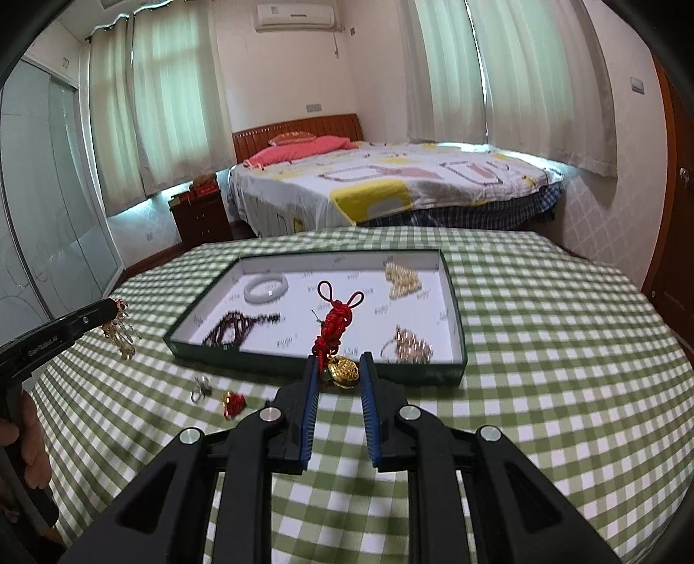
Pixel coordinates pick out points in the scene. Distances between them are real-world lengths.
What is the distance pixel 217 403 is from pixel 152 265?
2552 mm

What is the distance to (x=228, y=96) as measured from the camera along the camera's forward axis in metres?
1.829

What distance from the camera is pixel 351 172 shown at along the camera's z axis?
2.718 ft

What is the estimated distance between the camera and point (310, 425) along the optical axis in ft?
0.260

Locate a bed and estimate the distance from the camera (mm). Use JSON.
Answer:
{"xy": [391, 182], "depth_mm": 629}

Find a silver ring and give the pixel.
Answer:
[201, 388]

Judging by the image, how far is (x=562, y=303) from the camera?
269 mm

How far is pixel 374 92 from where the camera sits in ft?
6.805

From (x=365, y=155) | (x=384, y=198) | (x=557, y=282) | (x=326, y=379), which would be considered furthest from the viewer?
(x=365, y=155)

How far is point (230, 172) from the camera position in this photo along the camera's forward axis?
2.084 metres

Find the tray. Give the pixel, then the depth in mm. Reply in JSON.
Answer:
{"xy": [295, 363], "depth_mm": 231}

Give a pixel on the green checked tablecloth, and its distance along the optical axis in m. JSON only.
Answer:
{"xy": [542, 347], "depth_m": 0.222}

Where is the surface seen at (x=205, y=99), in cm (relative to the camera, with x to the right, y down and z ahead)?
(-119.5, -178.6, 166.2)

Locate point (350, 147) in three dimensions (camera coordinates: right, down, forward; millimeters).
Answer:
(106, -1336, 2085)

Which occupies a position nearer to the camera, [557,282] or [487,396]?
[487,396]

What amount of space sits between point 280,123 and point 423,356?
8.865 ft

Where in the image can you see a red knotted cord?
[334, 319]

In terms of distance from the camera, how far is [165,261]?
2.138 meters

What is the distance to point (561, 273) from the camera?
0.322 meters

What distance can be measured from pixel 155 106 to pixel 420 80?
2.242m

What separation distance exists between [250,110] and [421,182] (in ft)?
7.541

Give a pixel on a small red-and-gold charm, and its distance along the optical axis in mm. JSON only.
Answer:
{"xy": [234, 401], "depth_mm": 220}

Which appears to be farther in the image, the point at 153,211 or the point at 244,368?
the point at 153,211
